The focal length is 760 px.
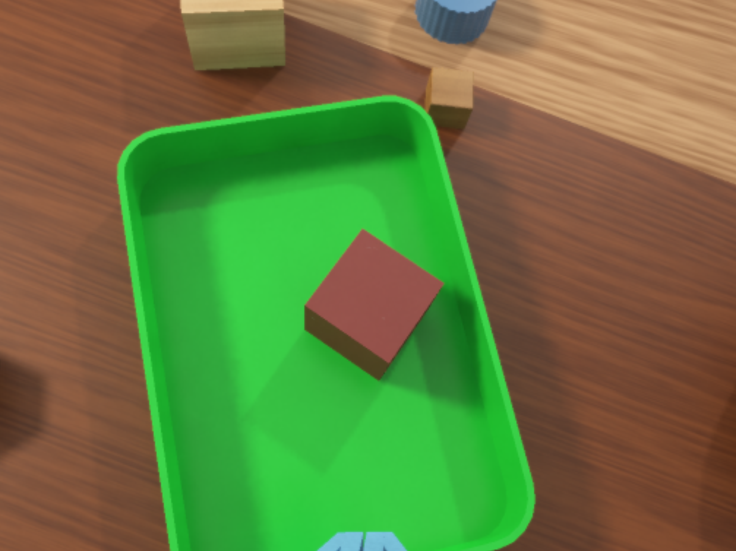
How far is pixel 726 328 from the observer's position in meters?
0.291

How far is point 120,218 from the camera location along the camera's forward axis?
28.4cm

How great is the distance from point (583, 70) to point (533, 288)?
0.335 feet

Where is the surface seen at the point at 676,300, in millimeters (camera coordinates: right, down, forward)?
(121, 10, 293)

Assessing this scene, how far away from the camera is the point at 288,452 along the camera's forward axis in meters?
0.260

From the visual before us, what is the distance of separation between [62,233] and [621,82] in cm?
23.3

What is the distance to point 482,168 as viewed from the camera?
30.3 centimetres

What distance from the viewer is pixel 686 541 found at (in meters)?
0.265

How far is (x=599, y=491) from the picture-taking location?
268 millimetres

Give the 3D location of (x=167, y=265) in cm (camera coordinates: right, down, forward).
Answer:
(-7.2, -0.4, 27.7)

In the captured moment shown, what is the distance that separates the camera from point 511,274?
290mm

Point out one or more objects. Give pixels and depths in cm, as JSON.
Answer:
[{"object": "block", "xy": [370, 304], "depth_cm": 24.5}, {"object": "tray", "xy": [278, 393], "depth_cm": 26.6}, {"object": "cube", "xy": [449, 97], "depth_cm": 29.3}]

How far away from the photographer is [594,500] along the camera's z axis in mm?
266
